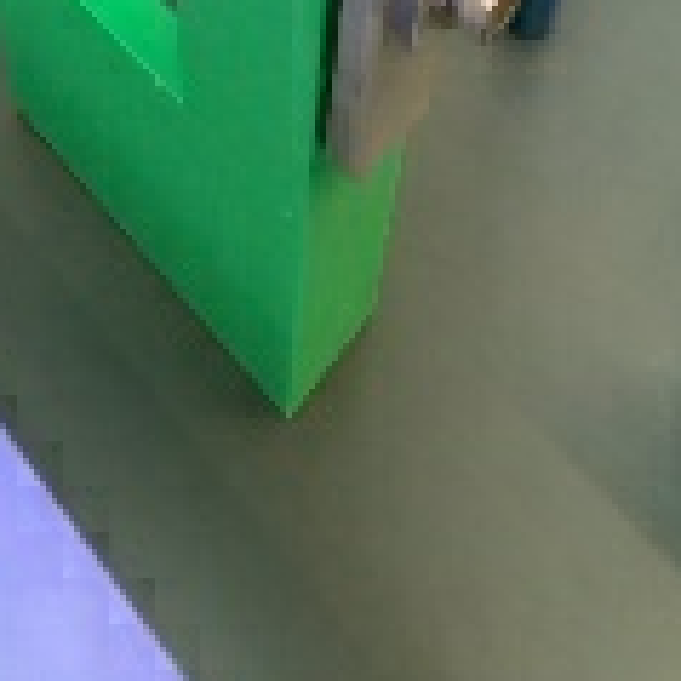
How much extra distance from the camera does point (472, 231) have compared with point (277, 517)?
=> 34 millimetres
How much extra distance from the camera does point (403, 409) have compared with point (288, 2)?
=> 75 millimetres
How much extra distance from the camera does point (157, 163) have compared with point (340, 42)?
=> 58 millimetres
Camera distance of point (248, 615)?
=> 181 millimetres
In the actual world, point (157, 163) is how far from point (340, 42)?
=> 69 millimetres
